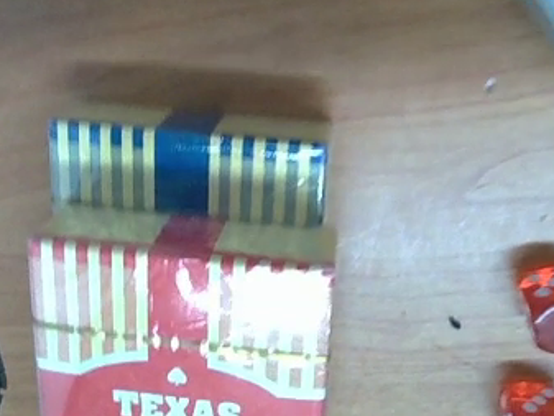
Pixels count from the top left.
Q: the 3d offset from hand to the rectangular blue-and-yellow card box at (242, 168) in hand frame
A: Left by 0.5 inches, up by 0.0 inches and forward by 2.3 inches.
